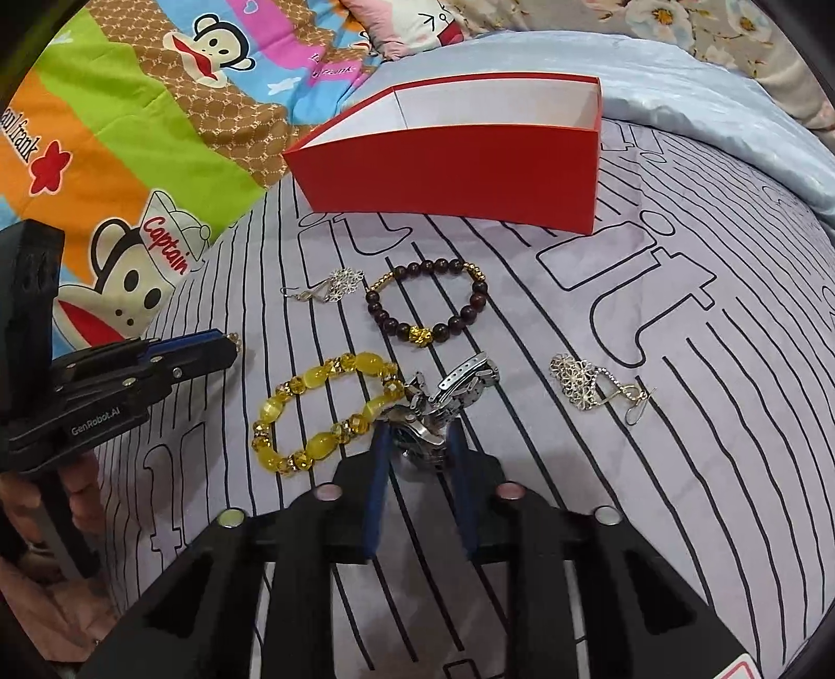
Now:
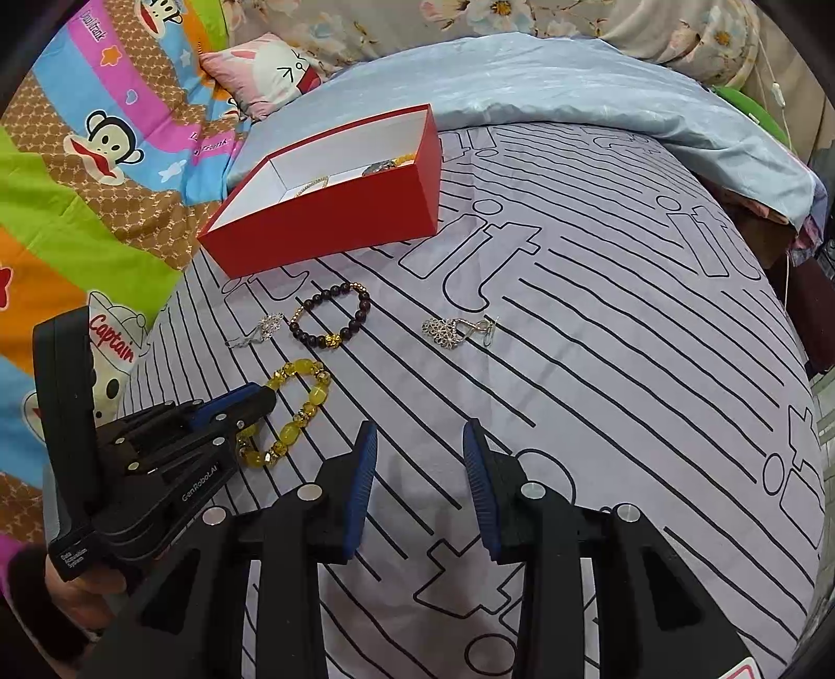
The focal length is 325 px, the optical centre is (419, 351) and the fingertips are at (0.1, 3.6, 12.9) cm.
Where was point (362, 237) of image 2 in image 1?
[495, 205]
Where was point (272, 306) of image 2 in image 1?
[353, 260]
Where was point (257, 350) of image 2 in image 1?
[316, 312]
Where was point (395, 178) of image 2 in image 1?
[559, 139]
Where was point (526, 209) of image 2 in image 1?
[700, 244]
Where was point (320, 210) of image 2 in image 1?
[447, 153]
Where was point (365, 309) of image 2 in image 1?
[477, 306]
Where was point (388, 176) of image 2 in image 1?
[549, 133]
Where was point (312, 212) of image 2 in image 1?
[436, 153]
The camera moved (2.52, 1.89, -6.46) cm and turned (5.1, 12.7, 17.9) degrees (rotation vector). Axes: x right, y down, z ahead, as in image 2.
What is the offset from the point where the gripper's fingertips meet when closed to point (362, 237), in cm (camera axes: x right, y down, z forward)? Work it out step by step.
Match in image 1: (495, 205)
Lens distortion: too large to triangulate
Depth ~ 25.1 cm
Right of the camera ~ -4.6 cm
Down from the camera ~ -9.4 cm
From the fingertips = (right, down, depth) - fingertips = (-4.6, -9.4, 25.1) - (0.1, 3.6, 12.9) = (-4.7, -13.0, 12.2) cm
Between the fingers? no
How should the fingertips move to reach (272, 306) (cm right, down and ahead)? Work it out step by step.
Match in image 1: (353, 260)
Lens distortion: too large to triangulate
Depth ~ 25.6 cm
Right of the camera ~ -12.6 cm
Down from the camera ~ -3.9 cm
From the fingertips = (right, down, depth) - fingertips = (-12.6, -3.9, 25.6) - (0.1, 3.6, 12.9) = (-12.7, -7.5, 12.7) cm
Between the fingers? no
